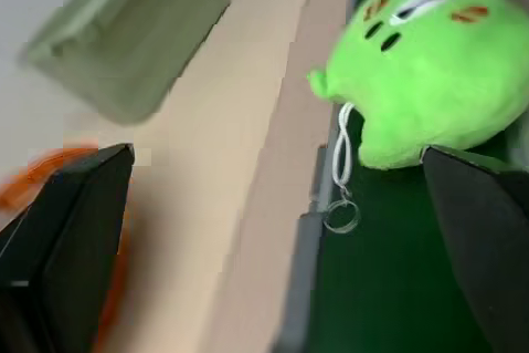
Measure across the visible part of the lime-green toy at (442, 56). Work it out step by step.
Real size ≈ 7.7 cm
Endpoints: (361, 112), (518, 6)
Size in pixels = √((518 − 361)² + (112 − 6)²) = 189 px
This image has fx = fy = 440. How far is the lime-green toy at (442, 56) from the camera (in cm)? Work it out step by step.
Distance from the camera = focal length × real size / size in pixels = 440 × 7.7 / 189 = 17.9 cm
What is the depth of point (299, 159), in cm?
33.5
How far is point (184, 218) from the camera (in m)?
0.367
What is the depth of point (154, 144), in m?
0.489
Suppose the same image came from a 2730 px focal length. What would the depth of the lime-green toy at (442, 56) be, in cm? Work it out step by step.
Distance from the camera = focal length × real size / size in pixels = 2730 × 7.7 / 189 = 111.2 cm
